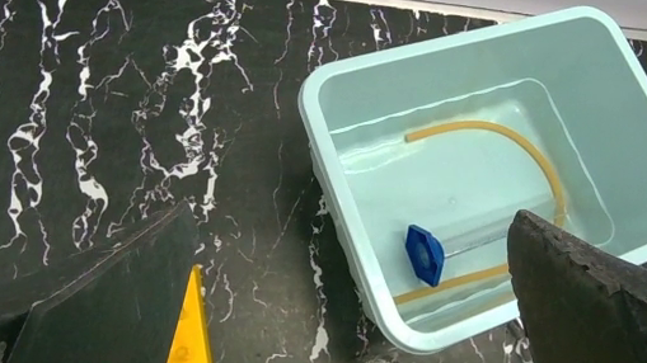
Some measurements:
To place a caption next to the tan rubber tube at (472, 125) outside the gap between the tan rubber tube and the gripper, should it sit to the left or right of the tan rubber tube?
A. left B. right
B.

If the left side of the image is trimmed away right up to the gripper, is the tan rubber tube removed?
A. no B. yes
A.

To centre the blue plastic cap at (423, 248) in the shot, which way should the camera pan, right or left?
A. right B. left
A.

